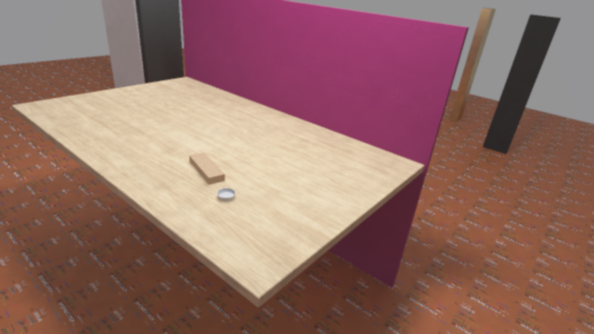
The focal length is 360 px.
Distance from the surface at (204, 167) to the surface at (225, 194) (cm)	13.9cm
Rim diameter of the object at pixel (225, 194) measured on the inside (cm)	4.9cm
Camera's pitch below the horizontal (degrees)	28 degrees
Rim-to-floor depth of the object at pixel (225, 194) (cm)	1.1cm
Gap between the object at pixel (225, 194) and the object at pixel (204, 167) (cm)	5.7cm
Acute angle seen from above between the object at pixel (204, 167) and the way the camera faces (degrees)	37 degrees
